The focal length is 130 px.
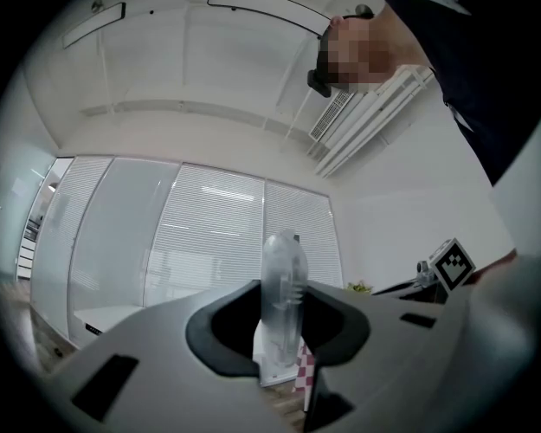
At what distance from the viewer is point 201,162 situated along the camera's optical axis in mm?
1293

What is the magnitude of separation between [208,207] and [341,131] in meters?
1.730

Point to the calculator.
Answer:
(283, 292)

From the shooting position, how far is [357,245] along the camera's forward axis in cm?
137.7

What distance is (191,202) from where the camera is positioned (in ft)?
3.695

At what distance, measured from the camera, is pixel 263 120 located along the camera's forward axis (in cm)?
167.8

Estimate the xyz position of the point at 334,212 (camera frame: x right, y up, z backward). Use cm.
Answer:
(86.6, 5.5, -165.4)

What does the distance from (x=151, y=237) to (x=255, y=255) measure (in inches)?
36.93

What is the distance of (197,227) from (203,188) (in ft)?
1.327

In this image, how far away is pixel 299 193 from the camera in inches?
62.62

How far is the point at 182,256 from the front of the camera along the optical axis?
3.081ft

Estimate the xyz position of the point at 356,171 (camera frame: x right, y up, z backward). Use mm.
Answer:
(1165, 627, -1538)

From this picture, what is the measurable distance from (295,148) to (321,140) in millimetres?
494

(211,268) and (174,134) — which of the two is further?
(174,134)

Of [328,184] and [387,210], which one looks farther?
[328,184]

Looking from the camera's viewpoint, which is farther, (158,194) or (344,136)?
(344,136)

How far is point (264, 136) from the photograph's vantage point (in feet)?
5.792

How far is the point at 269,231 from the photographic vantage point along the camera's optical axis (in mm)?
1287
